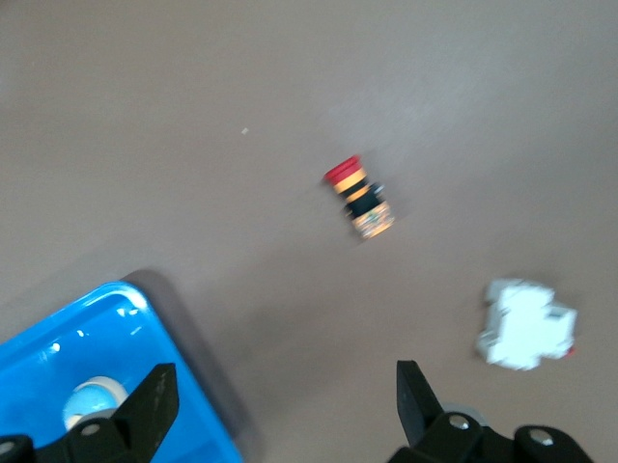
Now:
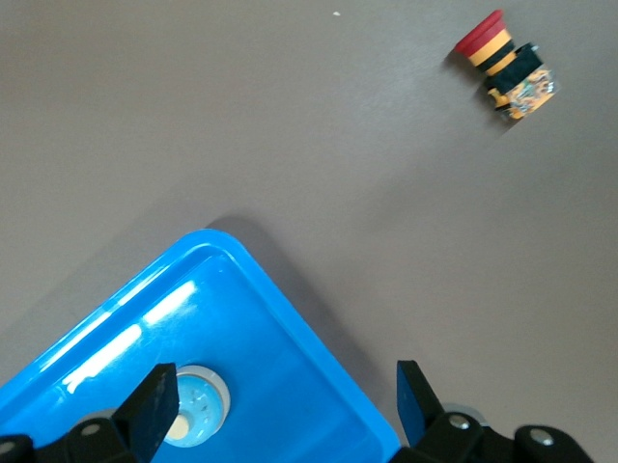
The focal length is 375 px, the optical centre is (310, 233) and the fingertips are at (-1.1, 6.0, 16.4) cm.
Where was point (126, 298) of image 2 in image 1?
[48, 326]
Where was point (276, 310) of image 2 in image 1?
[162, 349]
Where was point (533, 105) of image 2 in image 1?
[374, 231]
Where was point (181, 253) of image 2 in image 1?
[99, 295]
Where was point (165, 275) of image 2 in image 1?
[82, 312]
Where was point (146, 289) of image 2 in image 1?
[65, 322]
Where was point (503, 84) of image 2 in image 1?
[357, 210]
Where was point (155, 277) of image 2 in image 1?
[75, 313]
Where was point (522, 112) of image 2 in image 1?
[366, 234]
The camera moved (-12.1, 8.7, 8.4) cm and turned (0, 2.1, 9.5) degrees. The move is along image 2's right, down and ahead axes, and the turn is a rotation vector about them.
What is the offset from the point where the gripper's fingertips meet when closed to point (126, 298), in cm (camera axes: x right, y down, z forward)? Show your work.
Match in image 1: (48, 326)
Lens distortion: small
With the camera's turn undone = (48, 326) rotated by (0, -2.1, -9.5) degrees = (47, 373)
Disparity in x = 47 - 126 = -79 px
Pixels from centre = 47 - 310 = -263 px
Depth = (focal length * move right - pixels from centre * move ahead) / disparity = (375 * (-12.1) - (-263) * 8.4) / (-79) = (-4537.5 - (-2209.2)) / (-79) = -2328.3 / (-79) = 29.5 cm
Right of the camera ≈ -14.6 cm
Down from the camera ≈ 5.2 cm
From the fingertips = (right, down, depth) - fingertips = (-14.6, 5.2, 29.5) - (-1.1, 6.0, 16.4) = (-13.5, -0.8, 13.1) cm
Between the fingers? no
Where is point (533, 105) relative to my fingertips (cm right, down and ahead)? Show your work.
Match in image 1: (374, 231)
Lens distortion: small
With the camera's turn undone = (374, 231) rotated by (0, -2.1, -9.5) degrees = (359, 222)
Disparity in x = 359 - 533 = -174 px
Pixels from centre = 359 - 310 = 49 px
Depth = (focal length * move right - pixels from centre * move ahead) / disparity = (375 * (-12.1) - 49 * 8.4) / (-174) = (-4537.5 - 411.6) / (-174) = -4949.1 / (-174) = 28.4 cm
Right of the camera ≈ 17.1 cm
Down from the camera ≈ -9.8 cm
From the fingertips = (right, down, depth) - fingertips = (17.1, -9.8, 28.4) - (-1.1, 6.0, 16.4) = (18.2, -15.8, 12.0) cm
Between the fingers? no
